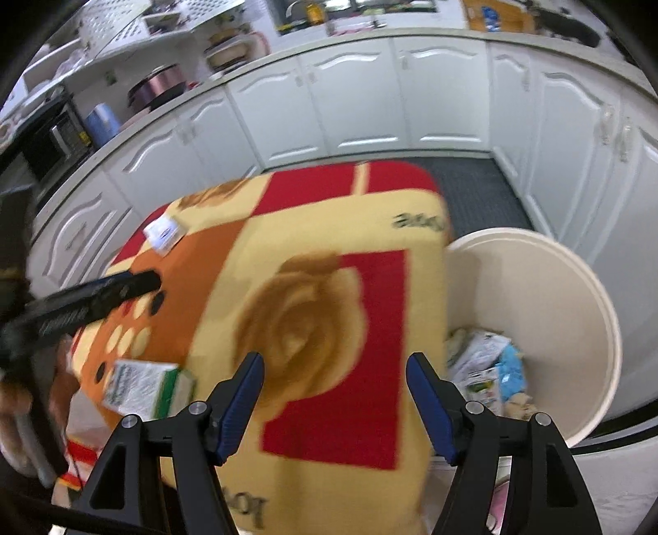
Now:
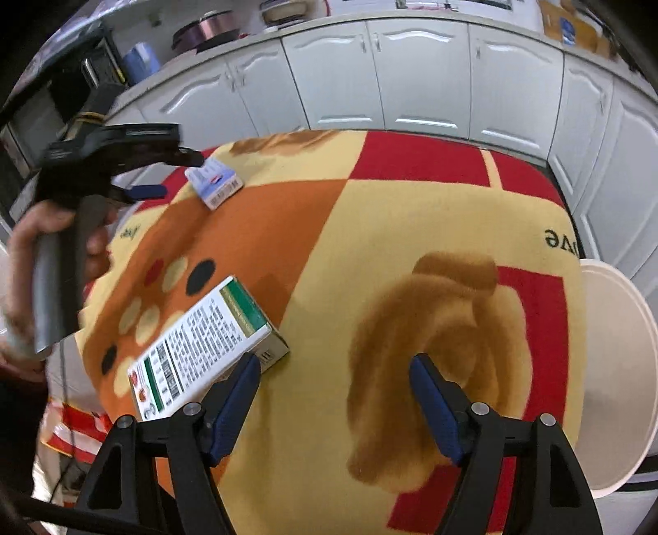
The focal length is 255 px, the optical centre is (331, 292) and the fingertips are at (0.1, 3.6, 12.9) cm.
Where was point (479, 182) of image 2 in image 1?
[345, 193]
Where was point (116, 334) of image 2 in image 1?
[104, 354]
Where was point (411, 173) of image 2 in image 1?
[293, 201]
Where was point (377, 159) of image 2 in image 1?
[273, 195]
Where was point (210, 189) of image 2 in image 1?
[161, 241]
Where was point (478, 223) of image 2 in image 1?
[333, 226]
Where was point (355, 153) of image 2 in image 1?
[258, 194]
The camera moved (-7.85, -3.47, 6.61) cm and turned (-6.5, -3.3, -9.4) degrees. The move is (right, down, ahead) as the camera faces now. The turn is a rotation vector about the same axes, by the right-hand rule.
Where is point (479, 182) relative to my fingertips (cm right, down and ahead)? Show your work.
In image 1: (345, 193)
Lens distortion: too large to triangulate
Depth by eye: about 17.6 cm
Right of the camera: about 12.7 cm
Down from the camera: about -9.4 cm
From the fingertips = (right, down, depth) - fingertips = (12.7, -9.4, 17.6) - (0.1, 3.6, 12.9) = (12.6, -13.0, 4.7) cm
Between the fingers? no
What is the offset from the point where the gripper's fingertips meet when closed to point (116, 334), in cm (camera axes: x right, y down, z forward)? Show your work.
In image 1: (104, 354)
Lens distortion: significant, but it mostly cancels in the depth
Without the rotation = (104, 354) rotated by (6.5, 3.3, 9.4) degrees = (127, 288)
Parallax in y = 288 - 334 = -46 px
Pixels from centre = 288 - 292 = -4 px
Depth = (focal length * move down - pixels from centre * move ahead) / parallax = (255 * (-3.47) - (-4) * 6.61) / (-46) = (-884.85 - (-26.44)) / (-46) = -858.41 / (-46) = 18.7 cm
Right of the camera: about -21.9 cm
Down from the camera: about 4.3 cm
From the fingertips = (right, down, depth) - fingertips = (-21.9, 4.3, 18.7) - (0.1, 3.6, 12.9) = (-22.0, 0.7, 5.8) cm
Between the fingers? no
